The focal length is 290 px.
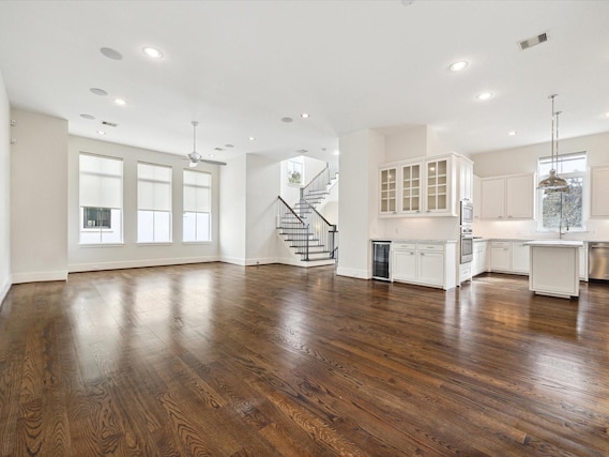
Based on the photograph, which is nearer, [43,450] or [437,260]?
[43,450]

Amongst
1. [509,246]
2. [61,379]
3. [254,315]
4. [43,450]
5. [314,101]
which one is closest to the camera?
[43,450]

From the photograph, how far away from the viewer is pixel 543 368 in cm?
221

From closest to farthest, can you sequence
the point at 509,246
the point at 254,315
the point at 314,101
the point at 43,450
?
1. the point at 43,450
2. the point at 254,315
3. the point at 314,101
4. the point at 509,246

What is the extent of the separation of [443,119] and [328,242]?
531 centimetres

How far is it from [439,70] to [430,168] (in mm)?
2220

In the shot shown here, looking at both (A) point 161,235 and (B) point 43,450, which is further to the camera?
(A) point 161,235

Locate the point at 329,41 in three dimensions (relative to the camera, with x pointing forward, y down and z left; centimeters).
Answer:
(331, -215, -29)

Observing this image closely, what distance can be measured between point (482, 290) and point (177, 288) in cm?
553

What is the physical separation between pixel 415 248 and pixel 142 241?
7.17 meters

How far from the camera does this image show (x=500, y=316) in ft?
11.7

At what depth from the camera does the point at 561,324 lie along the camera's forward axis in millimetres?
3227

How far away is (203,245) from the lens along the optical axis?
30.9ft

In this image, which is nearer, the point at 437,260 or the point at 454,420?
the point at 454,420

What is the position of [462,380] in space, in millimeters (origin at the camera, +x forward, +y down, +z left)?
(2052, 1105, -1156)

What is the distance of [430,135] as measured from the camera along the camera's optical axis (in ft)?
19.7

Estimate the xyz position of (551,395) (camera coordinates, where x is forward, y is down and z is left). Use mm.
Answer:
(1845, 1109, -1645)

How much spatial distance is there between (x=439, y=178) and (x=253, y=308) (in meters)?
4.29

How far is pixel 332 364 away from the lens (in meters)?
2.33

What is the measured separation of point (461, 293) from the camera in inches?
192

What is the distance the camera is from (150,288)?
210 inches

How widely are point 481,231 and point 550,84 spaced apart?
4633 mm

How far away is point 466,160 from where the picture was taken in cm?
589
